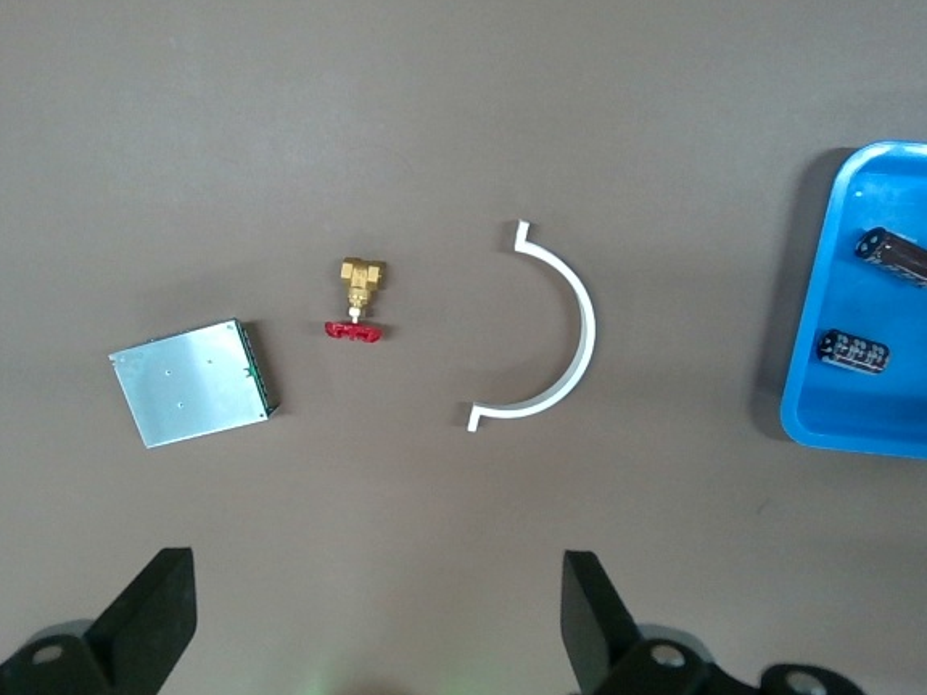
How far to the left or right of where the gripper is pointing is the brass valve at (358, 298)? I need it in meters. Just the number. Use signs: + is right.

-0.043

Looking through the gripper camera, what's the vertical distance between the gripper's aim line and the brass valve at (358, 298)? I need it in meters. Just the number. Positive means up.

0.073

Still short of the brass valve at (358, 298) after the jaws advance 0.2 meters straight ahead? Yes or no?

yes

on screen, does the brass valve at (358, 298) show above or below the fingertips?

above

